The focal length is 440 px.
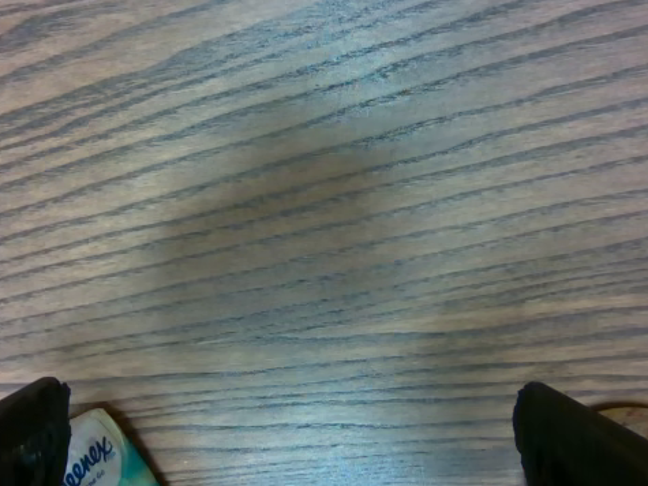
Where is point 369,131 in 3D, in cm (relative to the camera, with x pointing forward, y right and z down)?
(14.6, 1.5, -3.7)

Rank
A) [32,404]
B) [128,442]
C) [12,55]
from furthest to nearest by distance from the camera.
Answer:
1. [128,442]
2. [12,55]
3. [32,404]

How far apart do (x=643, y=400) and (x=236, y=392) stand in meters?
0.149

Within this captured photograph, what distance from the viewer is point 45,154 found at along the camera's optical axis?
0.147m

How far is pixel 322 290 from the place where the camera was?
157 mm

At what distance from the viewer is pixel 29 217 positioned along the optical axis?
5.95 inches

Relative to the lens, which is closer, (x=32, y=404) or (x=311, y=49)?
(x=32, y=404)

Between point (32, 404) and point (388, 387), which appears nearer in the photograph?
point (32, 404)

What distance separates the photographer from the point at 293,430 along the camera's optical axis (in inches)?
6.59

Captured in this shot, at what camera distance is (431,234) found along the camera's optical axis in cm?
15.3

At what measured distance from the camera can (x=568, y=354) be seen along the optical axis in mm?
162

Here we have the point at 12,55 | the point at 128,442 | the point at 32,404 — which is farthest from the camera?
the point at 128,442

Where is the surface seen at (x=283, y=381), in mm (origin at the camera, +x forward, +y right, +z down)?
(163, -15, 51)

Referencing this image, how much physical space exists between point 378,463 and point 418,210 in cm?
9.8

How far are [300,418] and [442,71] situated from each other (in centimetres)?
13.2

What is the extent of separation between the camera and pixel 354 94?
14.4 centimetres

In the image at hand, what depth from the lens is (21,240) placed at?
0.501 ft

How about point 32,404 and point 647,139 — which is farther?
point 647,139

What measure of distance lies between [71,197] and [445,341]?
14.2 cm

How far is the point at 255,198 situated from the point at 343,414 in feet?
0.283

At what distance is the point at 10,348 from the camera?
161 mm

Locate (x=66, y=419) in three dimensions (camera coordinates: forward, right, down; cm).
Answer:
(9.2, -5.6, 3.8)

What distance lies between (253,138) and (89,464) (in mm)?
121
